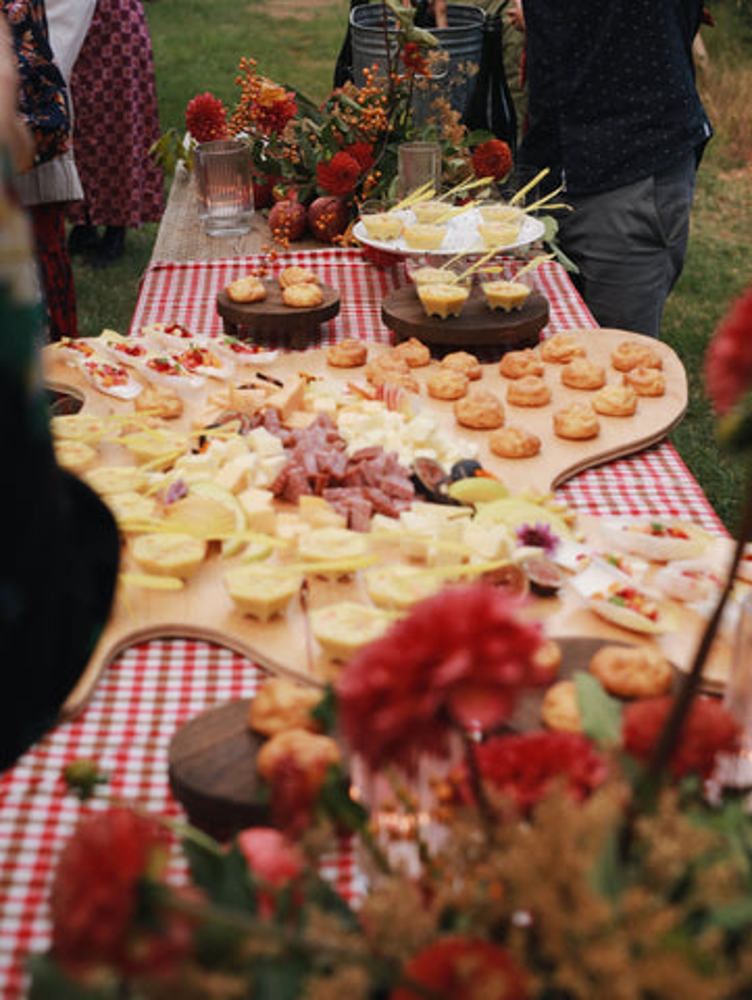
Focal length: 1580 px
Next: overall length of the wooden cake stand at pixel <465, 321>. Report lengths in meters.
Approx. 0.23 m.
I'm trying to figure out if the pink flower at pixel <438, 676> or the wooden cake stand at pixel <465, 321> is closer to the camera. Which?
The pink flower.
So which is larger, the white plate at pixel <455, 236> or else the pink flower at pixel <438, 676>?
The white plate.
the depth at the white plate at pixel <455, 236>, in meters?
Approx. 2.43 m.
